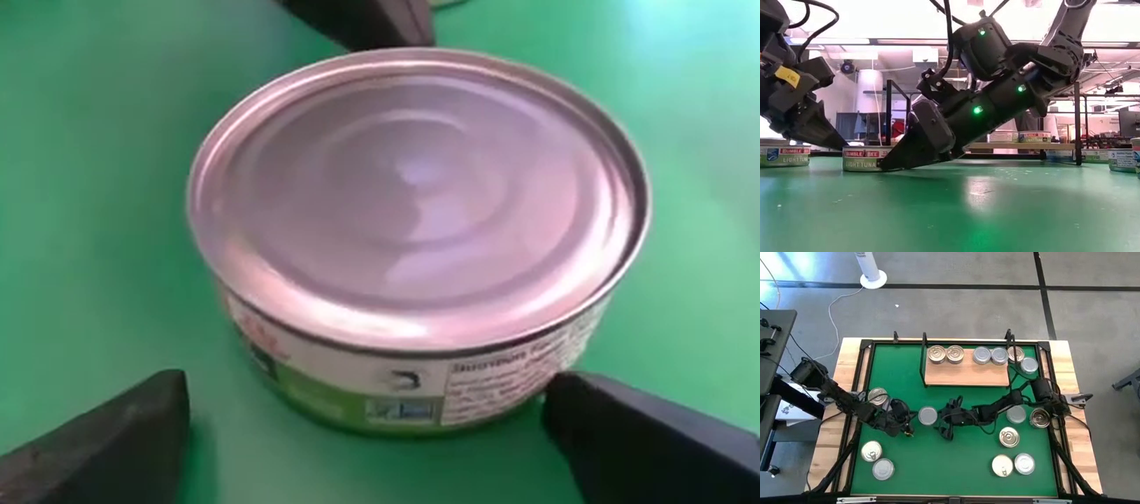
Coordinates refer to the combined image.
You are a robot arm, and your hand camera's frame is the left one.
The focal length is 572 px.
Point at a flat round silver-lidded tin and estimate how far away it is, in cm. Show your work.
Position in the image: (419, 224)
Opposite edges: (232, 318), (628, 139)
Size in the image = sqrt((628 - 232)^2 + (318 - 139)^2) = 435 px
True size: about 7.7 cm
Distance from the camera = focal length * true size / size in the image = 572 * 7.7 / 435 = 10.1 cm
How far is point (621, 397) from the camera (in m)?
0.089
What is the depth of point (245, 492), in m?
0.112
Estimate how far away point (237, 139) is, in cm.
11.1
